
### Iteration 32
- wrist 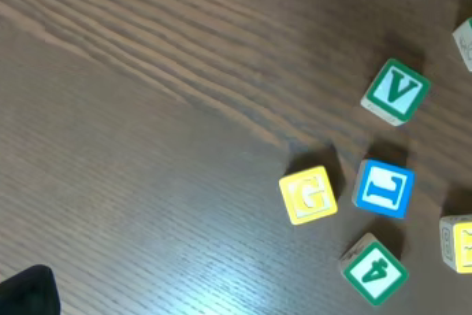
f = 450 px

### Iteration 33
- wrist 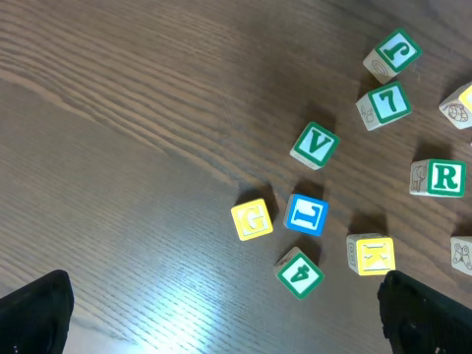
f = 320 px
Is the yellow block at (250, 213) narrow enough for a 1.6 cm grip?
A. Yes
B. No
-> B
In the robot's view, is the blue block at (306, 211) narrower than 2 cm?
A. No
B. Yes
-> A
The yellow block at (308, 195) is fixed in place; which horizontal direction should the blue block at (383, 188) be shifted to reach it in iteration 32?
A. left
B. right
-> A
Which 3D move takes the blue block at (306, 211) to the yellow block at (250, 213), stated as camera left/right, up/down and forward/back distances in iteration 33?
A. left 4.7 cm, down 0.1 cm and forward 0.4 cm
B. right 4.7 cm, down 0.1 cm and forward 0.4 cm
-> A
